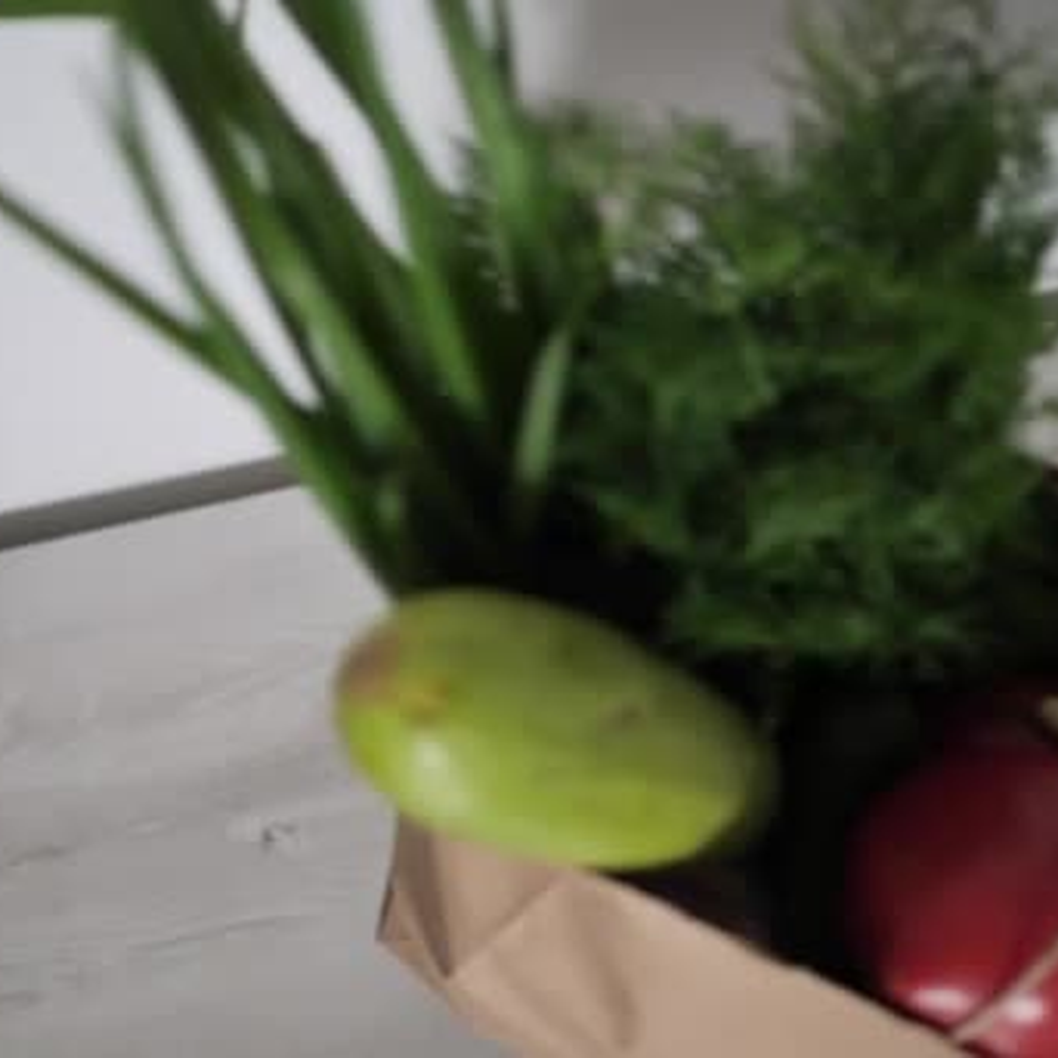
Between the yellow green mango and pixel (790, 799), which is at greater depth?
[A] the yellow green mango [B] pixel (790, 799)
[B] pixel (790, 799)
Judging from the image, how far is pixel (842, 722) from the yellow green mango at pixel (549, 734)?
[A] 12.8cm [B] 18.5cm
[A] 12.8cm
Report the depth value at pixel (889, 122).
[A] 35.3cm [B] 72.5cm [C] 8.4cm [D] 17.2cm
[B] 72.5cm
What's the spatial distance between pixel (790, 799) and pixel (889, 122)?
[A] 18.9cm [B] 11.0cm
[A] 18.9cm
How far away does pixel (969, 716) sit from the point where this was shot?
[A] 51.6cm [B] 34.7cm [C] 114.5cm [D] 76.9cm
[D] 76.9cm
Give me the depth of pixel (842, 722).
[A] 21.5cm [B] 76.9cm [C] 32.9cm [D] 50.3cm
[B] 76.9cm
